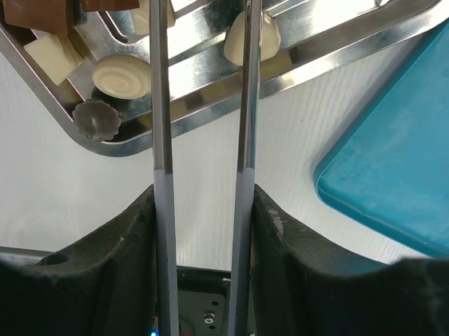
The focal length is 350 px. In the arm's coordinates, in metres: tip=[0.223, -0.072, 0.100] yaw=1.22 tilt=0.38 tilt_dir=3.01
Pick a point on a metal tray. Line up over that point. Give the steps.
Metal tray: pixel (351, 2)
Spot straight below the gripper: (216, 113)
Offset right in the picture ≈ 0.074 m
Offset up in the picture ≈ 0.064 m
Picture right, in the arm's axes = (cos(yaw), sin(yaw)) = (cos(1.22), sin(1.22)) = (0.344, 0.939)
Picture up, in the arm's axes = (-sin(yaw), cos(yaw)) = (-0.939, 0.344)
Move = offset right × picture right + offset up × picture up = 0.074 × (0.344, 0.939) + 0.064 × (-0.939, 0.344) = (-0.035, 0.092) m
Target = tip + move = (0.223, -0.072) + (-0.035, 0.092) = (0.188, 0.020) m
Length of the move = √((-0.035)² + 0.092²) = 0.098 m
Lined up before the move (within 0.02 m)? 0.098 ≥ 0.02, so no
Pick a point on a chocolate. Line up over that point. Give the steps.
Chocolate: pixel (37, 9)
Spot straight below the gripper: (216, 113)
Offset right in the picture ≈ -0.096 m
Offset up in the picture ≈ 0.063 m
Picture right, in the arm's axes = (cos(yaw), sin(yaw)) = (cos(1.22), sin(1.22)) = (0.344, 0.939)
Picture up, in the arm's axes = (-sin(yaw), cos(yaw)) = (-0.939, 0.344)
Move = offset right × picture right + offset up × picture up = -0.096 × (0.344, 0.939) + 0.063 × (-0.939, 0.344) = (-0.092, -0.068) m
Target = tip + move = (0.223, -0.072) + (-0.092, -0.068) = (0.131, -0.140) m
Length of the move = √((-0.092)² + (-0.068)²) = 0.114 m
Lined up before the move (within 0.02 m)? 0.114 ≥ 0.02, so no
